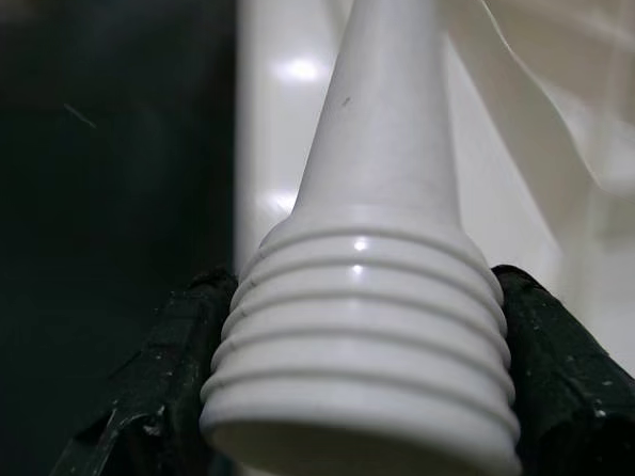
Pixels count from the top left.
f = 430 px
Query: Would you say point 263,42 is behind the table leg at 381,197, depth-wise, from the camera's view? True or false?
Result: True.
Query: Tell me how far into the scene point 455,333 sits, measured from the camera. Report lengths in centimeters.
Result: The depth is 6.1 centimeters.
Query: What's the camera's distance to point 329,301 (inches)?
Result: I'd say 2.4 inches.
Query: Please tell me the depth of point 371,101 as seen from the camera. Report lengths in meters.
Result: The camera is 0.091 meters from point 371,101.
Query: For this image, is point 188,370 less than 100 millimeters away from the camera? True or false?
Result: True.
